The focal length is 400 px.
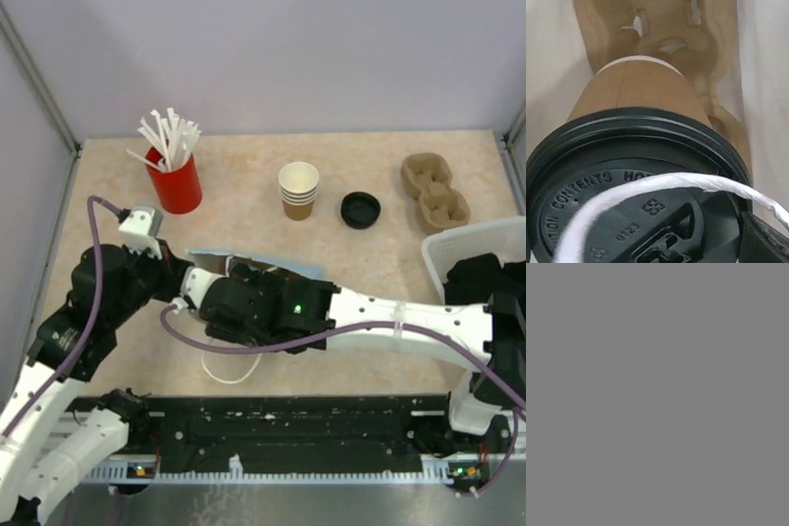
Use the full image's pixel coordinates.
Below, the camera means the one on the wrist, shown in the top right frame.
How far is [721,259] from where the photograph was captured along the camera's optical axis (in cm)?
14.0

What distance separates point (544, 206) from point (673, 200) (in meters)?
0.042

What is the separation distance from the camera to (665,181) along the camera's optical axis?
0.124 meters

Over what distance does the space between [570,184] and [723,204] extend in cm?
5.0

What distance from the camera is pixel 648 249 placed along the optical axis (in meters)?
0.138

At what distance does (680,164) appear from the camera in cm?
12.5

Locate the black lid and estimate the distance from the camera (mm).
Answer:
(652, 236), 136 mm

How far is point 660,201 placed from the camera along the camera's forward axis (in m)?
0.130

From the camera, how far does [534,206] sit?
12.8cm

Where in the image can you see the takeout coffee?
[634, 106]

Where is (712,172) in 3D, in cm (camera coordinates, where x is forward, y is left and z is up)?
(13.0, -1.8, -1.3)

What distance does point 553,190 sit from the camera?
124 millimetres

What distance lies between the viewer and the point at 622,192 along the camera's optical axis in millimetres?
124

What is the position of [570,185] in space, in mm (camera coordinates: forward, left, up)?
(124, 27, -17)
